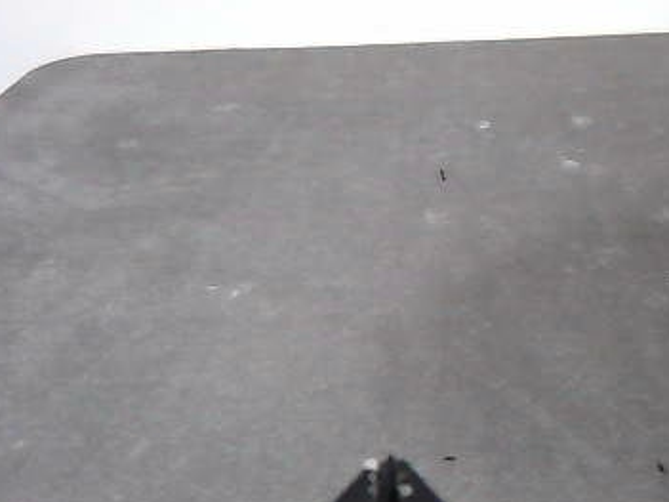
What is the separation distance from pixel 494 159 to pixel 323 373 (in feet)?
0.755

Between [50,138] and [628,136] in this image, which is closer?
[628,136]

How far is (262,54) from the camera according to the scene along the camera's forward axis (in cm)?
75.8

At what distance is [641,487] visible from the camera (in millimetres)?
287

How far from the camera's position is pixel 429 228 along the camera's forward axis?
1.515ft

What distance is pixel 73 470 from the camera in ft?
1.046

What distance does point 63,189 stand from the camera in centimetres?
54.0

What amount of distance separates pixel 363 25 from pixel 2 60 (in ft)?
1.030

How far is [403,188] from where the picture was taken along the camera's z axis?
1.662 feet

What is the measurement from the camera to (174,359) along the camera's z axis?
375 mm

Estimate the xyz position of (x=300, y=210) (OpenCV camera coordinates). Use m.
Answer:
(-0.019, -0.022, 0.491)

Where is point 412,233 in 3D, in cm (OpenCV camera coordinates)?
(4.1, -0.9, 45.9)

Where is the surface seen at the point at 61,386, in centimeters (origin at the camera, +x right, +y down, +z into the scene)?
(-11.3, 5.7, 36.5)

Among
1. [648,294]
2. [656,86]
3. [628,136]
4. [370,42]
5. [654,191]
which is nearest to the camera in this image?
[648,294]

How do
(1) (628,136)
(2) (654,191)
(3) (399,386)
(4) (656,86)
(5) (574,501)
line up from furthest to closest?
(4) (656,86) → (1) (628,136) → (2) (654,191) → (3) (399,386) → (5) (574,501)

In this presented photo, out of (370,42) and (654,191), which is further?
(370,42)

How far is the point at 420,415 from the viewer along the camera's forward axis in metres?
0.330

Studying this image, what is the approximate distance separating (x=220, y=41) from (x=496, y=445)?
21.37 inches

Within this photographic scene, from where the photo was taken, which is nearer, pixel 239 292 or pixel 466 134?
pixel 239 292

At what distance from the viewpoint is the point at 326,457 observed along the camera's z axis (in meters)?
0.313

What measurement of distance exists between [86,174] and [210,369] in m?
0.239

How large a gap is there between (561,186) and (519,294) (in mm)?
120

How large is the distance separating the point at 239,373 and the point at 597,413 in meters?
0.146
